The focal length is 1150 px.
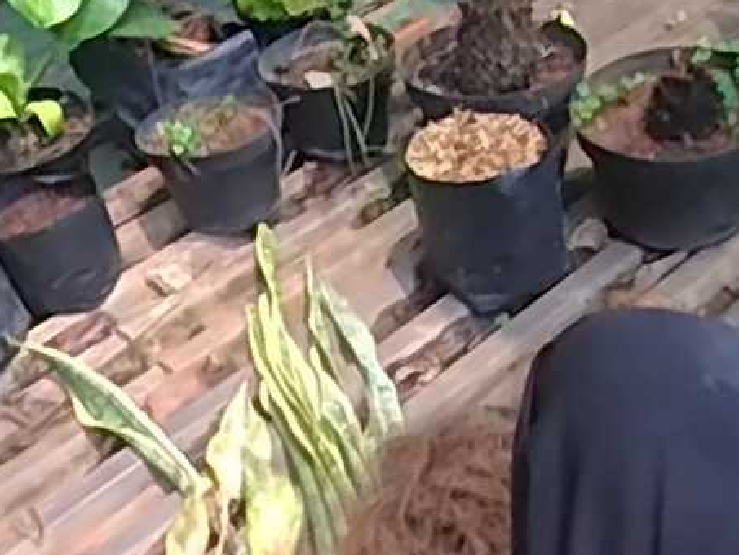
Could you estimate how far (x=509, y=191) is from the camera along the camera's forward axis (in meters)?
1.134

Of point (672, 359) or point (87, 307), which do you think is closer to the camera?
point (672, 359)

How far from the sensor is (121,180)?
1428mm

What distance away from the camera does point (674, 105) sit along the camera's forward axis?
115.4cm

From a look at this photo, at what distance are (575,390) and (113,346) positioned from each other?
88.4cm

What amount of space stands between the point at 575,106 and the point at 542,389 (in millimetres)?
792

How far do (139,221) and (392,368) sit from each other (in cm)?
38.0

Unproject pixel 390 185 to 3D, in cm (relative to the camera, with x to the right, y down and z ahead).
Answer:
(2.6, -10.9, 136.5)

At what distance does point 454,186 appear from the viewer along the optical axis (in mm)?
1136

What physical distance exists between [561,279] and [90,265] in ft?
1.694

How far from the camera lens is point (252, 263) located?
4.252ft

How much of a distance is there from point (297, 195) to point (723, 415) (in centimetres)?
102.8

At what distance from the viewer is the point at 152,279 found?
1.301m

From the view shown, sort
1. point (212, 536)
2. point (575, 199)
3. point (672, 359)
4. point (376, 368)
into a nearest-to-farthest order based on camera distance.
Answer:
point (672, 359) → point (212, 536) → point (376, 368) → point (575, 199)

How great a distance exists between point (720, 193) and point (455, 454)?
1.673ft

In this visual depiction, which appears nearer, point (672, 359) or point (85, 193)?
point (672, 359)

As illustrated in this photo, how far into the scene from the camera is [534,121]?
1174mm

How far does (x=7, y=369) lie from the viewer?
1.227 metres

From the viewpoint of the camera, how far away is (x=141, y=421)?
110.9cm

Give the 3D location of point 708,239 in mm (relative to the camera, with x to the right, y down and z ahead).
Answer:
(367, -41, 1235)

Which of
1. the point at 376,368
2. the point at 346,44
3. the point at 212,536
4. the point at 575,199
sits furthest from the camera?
the point at 346,44

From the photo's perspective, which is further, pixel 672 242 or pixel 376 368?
pixel 672 242

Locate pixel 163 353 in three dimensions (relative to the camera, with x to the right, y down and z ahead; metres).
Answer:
(-0.220, 0.081, 1.243)
